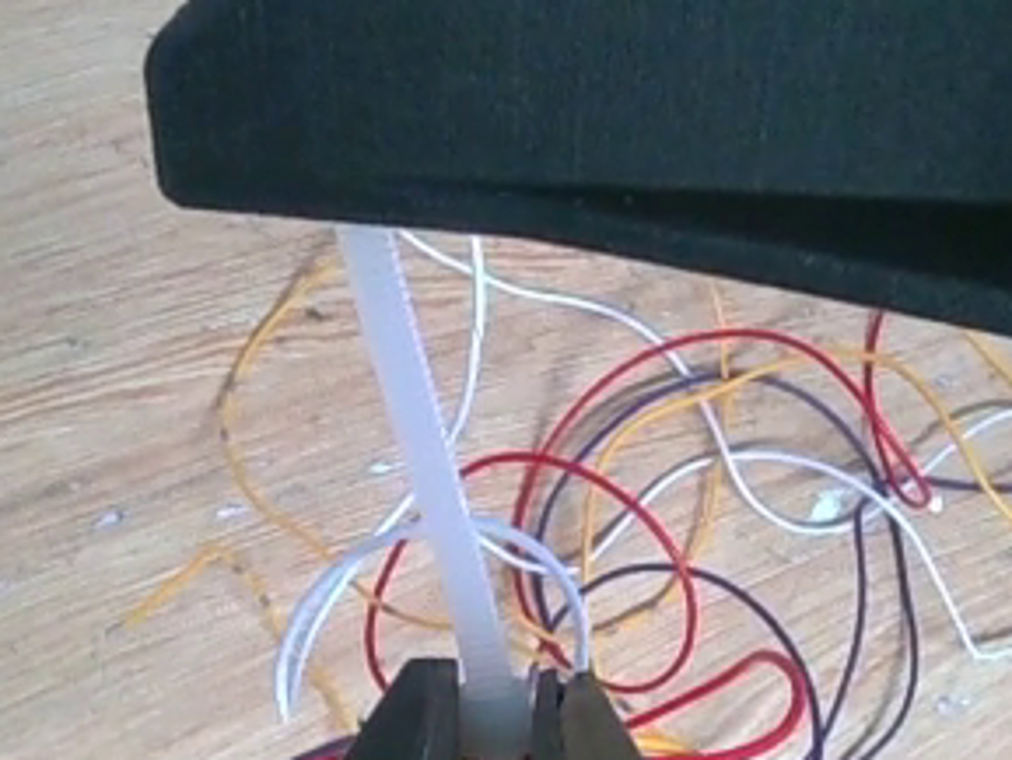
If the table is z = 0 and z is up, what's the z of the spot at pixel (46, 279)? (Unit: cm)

Roughly 0.0cm

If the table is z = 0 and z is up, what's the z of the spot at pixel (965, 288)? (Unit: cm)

Roughly 23.3cm

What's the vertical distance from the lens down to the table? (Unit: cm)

Roughly 30.8cm

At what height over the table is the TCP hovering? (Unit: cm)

Roughly 16.4cm

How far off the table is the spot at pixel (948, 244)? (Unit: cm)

Roughly 23.1cm

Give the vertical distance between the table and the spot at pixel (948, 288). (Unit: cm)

Roughly 23.2cm

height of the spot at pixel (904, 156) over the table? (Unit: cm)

Roughly 23.0cm

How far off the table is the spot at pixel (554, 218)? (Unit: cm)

Roughly 21.7cm

